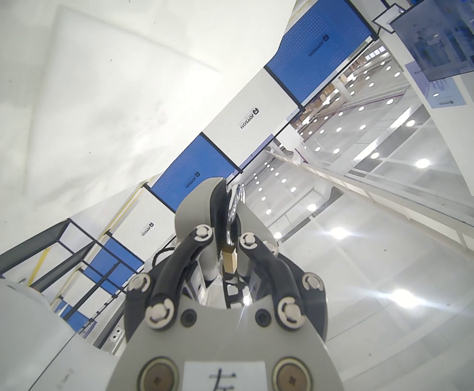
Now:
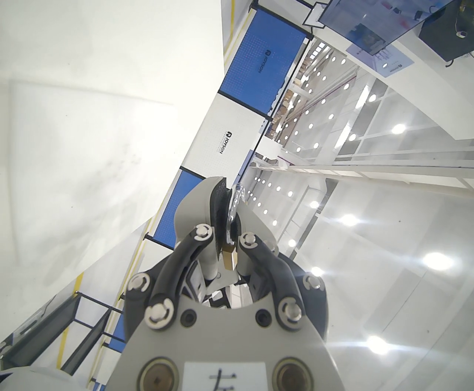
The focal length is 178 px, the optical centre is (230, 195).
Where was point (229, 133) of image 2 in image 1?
[256, 110]
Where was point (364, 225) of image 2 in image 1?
[350, 242]
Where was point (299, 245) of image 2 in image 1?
[283, 239]
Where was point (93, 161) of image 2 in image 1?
[121, 112]
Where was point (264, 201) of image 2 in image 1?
[266, 188]
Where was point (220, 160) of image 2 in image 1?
[237, 135]
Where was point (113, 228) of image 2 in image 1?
[120, 178]
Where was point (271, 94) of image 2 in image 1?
[313, 83]
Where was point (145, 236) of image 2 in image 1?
[143, 185]
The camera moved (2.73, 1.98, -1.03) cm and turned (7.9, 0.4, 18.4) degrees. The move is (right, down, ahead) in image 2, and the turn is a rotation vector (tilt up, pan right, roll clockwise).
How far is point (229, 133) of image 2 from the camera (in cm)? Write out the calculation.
Same point in image 1: (256, 110)
Lens distortion: small
Without the rotation = (256, 110) rotated by (-7.9, -0.4, -18.4) degrees = (231, 135)
Disparity in x = 231 - 229 = 2 px, too small to triangulate
Depth by eye ≈ 292.5 cm
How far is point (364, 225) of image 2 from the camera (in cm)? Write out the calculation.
Same point in image 1: (350, 242)
Lens distortion: small
Without the rotation = (350, 242) rotated by (-7.9, -0.4, -18.4) degrees = (365, 227)
Disparity in y = 227 - 225 = 2 px, too small to triangulate
Depth by eye ≈ 724.3 cm
